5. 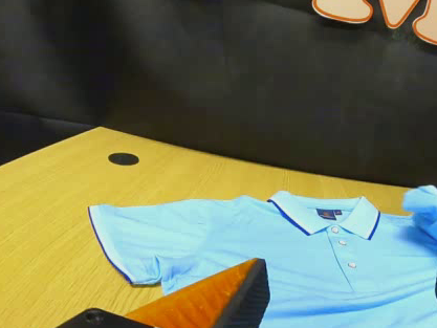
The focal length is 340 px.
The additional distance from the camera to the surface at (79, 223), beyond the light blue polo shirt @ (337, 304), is 105 mm.
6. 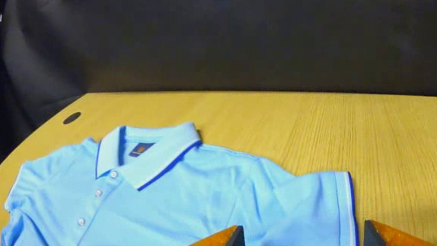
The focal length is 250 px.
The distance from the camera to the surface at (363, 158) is 227 mm.
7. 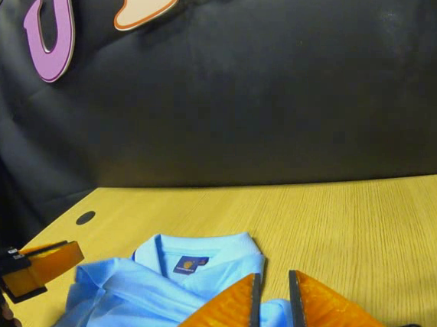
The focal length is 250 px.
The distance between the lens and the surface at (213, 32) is 288 mm.
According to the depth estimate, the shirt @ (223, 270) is 237 mm from the camera.
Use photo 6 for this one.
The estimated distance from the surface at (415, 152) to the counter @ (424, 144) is 22 mm.
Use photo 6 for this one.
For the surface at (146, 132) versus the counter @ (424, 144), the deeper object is the surface at (146, 132).
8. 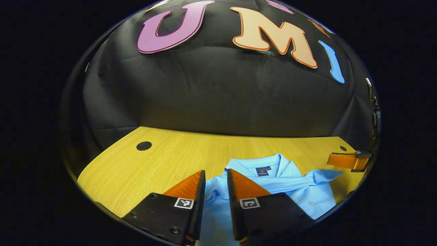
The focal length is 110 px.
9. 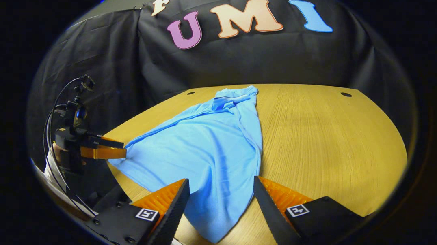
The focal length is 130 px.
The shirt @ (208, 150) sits 260 mm from the camera.
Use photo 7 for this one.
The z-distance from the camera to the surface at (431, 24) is 162 mm.
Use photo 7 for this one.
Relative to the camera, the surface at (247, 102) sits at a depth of 327 mm.
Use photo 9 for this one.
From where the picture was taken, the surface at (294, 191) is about 89 mm away.
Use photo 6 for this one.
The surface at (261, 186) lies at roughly 235 mm from the camera.
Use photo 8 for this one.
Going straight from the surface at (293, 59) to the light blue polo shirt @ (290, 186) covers 410 mm.
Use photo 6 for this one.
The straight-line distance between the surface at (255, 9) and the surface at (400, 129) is 288 mm.
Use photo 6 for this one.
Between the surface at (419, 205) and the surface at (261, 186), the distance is 158 mm.
